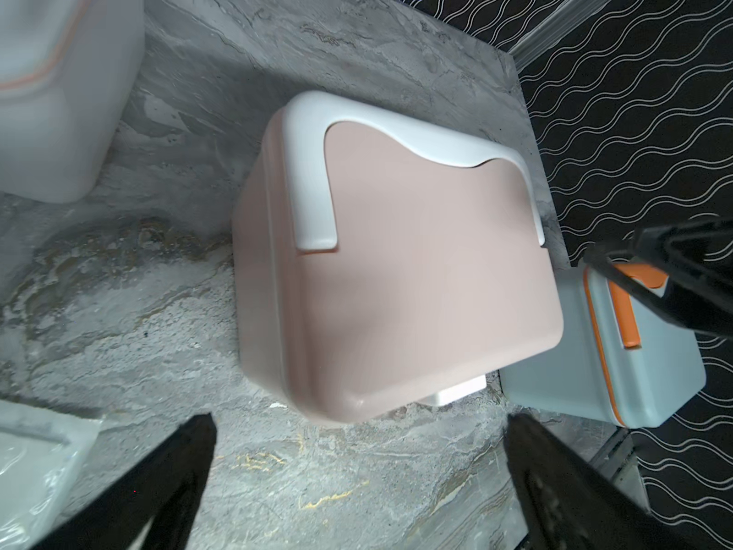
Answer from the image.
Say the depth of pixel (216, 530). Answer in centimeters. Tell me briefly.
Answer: About 22.4 cm.
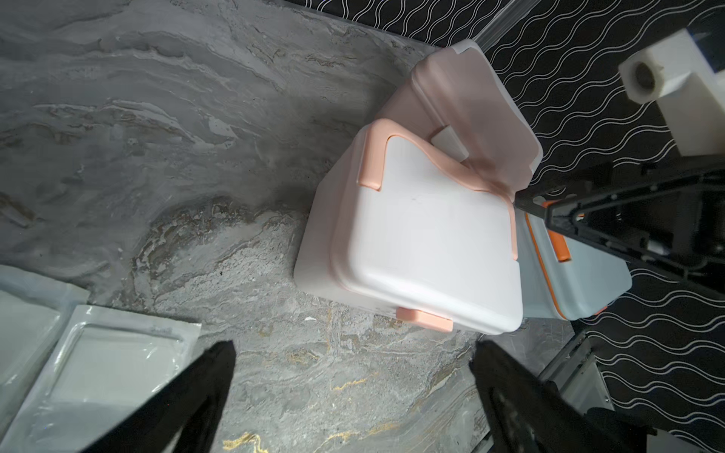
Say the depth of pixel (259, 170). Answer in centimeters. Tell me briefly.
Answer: About 32.6 cm.
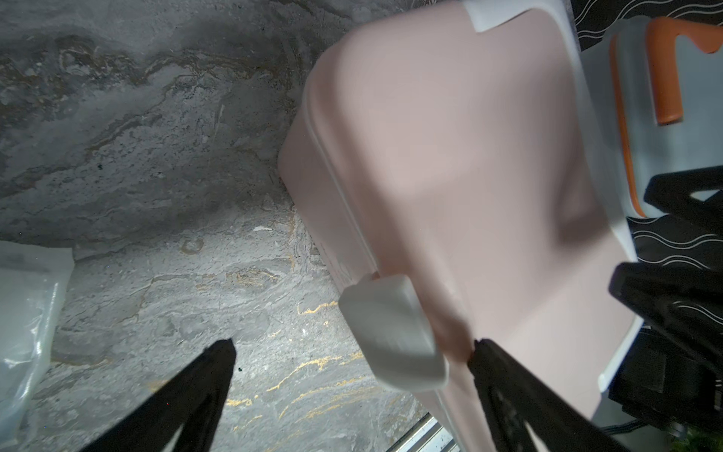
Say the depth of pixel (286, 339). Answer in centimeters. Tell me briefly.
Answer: About 21.7 cm.
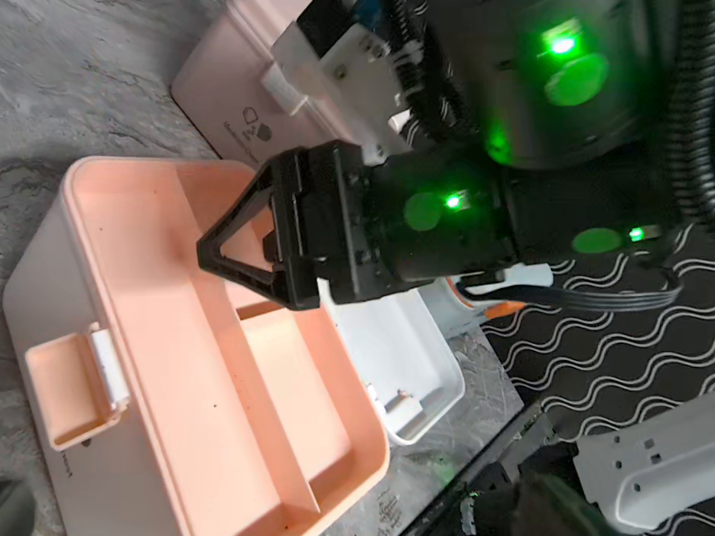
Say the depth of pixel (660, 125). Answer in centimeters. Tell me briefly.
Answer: About 15.4 cm.
